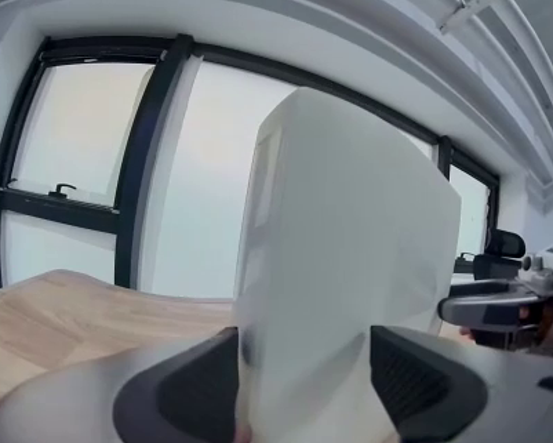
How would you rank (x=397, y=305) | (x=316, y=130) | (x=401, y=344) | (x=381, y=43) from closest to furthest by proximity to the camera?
(x=401, y=344) < (x=316, y=130) < (x=397, y=305) < (x=381, y=43)

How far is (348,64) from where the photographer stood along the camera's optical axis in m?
0.817

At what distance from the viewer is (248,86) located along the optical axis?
96.6 centimetres

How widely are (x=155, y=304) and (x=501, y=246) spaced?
68.82 inches

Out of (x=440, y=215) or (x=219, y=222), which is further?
(x=219, y=222)

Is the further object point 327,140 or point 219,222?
point 219,222

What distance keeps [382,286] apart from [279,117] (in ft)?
0.319

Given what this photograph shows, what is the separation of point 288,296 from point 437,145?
1.656 m

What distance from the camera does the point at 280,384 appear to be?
0.257ft

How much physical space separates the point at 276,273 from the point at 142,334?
0.436 metres

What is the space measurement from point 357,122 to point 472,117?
58.40 inches

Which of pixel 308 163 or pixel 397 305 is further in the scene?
pixel 397 305

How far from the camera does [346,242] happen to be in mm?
89

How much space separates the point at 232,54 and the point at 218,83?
0.161 metres

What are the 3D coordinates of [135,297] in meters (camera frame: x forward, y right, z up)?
(0.510, -0.388, -0.202)

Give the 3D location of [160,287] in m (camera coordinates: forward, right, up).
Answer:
(0.921, -0.552, -0.307)

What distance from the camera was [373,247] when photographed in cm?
9.3

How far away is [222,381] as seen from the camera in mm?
70

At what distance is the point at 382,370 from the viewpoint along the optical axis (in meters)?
0.069

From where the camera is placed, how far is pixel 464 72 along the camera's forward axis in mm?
761

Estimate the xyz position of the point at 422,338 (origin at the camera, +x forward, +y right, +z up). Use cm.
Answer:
(6.1, 5.4, -4.5)

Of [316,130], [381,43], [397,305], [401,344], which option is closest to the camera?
[401,344]

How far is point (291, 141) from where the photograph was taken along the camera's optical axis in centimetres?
7.9
